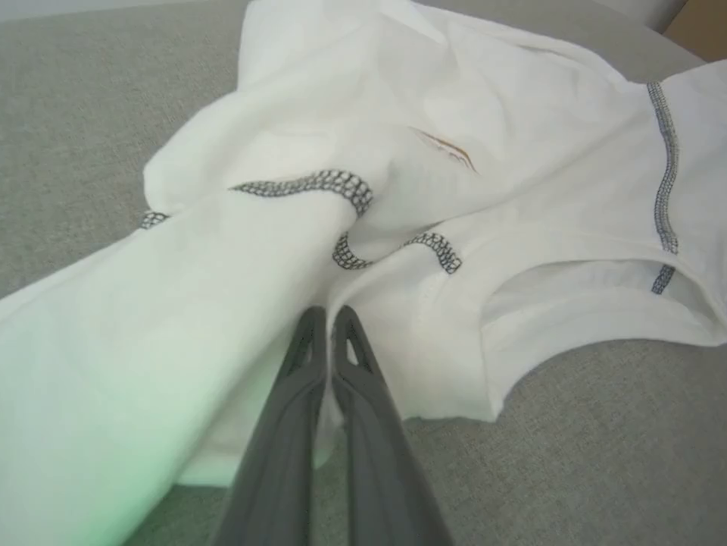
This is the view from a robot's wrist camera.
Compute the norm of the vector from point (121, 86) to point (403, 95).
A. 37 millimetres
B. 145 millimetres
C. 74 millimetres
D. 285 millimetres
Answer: B. 145 millimetres
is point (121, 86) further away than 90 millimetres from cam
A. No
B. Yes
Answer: B. Yes
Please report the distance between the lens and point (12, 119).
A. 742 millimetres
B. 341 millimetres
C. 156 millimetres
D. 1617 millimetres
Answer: C. 156 millimetres
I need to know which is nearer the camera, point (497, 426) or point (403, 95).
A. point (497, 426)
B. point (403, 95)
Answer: A. point (497, 426)
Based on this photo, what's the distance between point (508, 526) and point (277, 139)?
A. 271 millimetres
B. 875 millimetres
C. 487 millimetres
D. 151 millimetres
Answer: D. 151 millimetres
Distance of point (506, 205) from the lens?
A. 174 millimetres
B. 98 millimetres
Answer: A. 174 millimetres
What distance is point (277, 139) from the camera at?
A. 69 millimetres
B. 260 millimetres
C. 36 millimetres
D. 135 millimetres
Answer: D. 135 millimetres
